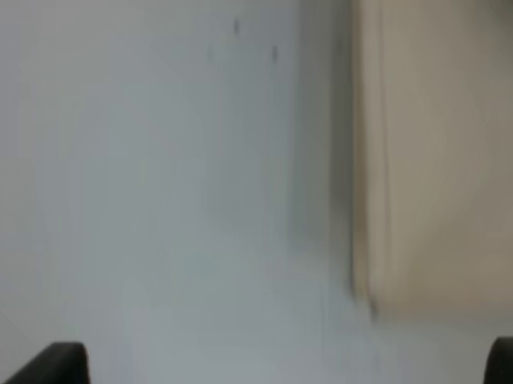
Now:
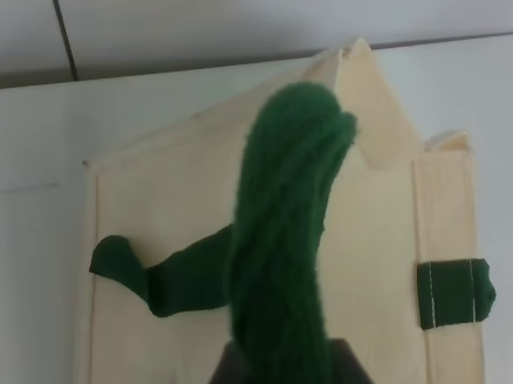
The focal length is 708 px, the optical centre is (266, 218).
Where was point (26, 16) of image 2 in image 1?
out of view
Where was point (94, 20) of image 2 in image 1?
out of view
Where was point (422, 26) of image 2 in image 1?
out of view
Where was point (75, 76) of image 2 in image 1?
out of view
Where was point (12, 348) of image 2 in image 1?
out of view
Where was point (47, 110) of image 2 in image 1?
out of view
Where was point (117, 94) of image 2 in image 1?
out of view
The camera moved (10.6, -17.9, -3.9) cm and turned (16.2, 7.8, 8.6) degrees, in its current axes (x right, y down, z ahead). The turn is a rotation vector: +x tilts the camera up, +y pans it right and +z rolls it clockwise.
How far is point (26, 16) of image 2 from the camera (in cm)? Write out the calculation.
In image 1: out of view, so can't triangulate
Depth by eye: about 48.8 cm
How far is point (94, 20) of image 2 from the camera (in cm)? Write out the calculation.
In image 1: out of view, so can't triangulate
Depth by eye: about 50.0 cm
